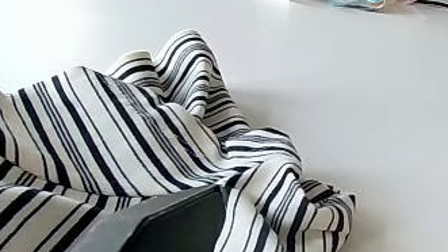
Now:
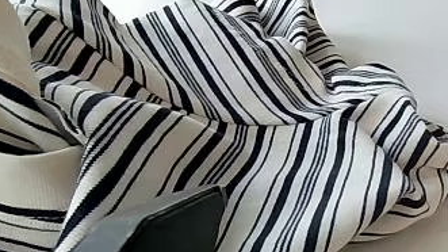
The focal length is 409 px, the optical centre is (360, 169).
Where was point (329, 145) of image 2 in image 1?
hidden
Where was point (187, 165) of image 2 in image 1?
[52, 248]
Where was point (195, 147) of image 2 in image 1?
[64, 227]
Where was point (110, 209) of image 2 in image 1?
out of view
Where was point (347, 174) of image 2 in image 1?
[223, 245]
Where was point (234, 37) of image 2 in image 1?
[124, 106]
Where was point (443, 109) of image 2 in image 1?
[342, 164]
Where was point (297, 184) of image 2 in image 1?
out of view
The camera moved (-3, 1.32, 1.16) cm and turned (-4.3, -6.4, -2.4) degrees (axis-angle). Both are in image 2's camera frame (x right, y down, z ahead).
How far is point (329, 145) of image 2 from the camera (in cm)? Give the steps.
In image 1: hidden, so can't triangulate
Depth by eye ≈ 16.4 cm
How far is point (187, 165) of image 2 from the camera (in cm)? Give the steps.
In image 1: (52, 248)
Lens distortion: small
With the camera's turn undone = (52, 248) rotated by (4.3, 6.4, 2.4) degrees = (119, 201)
Parallax in x = 119 - 187 = -68 px
Pixels from centre = 119 - 360 = -241 px
Depth = (focal length × move right - pixels from centre × move ahead) / parallax = (409 × (-3) - (-241) × 1.16) / (-68) = (-1227 - (-279.56)) / (-68) = -947.44 / (-68) = 13.9 cm
